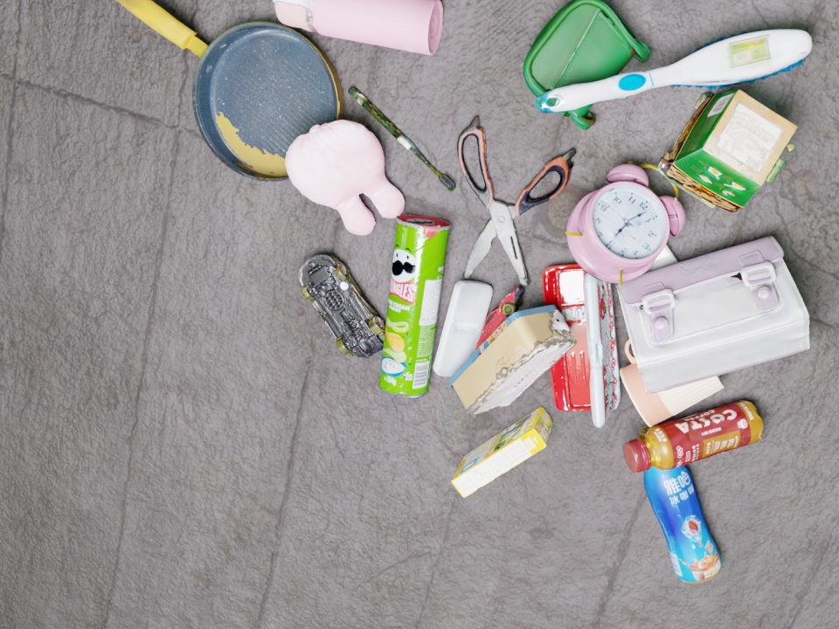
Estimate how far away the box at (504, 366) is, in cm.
102.0
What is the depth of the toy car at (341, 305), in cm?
109.1
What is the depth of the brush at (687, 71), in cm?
91.3
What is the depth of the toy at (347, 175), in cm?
102.3
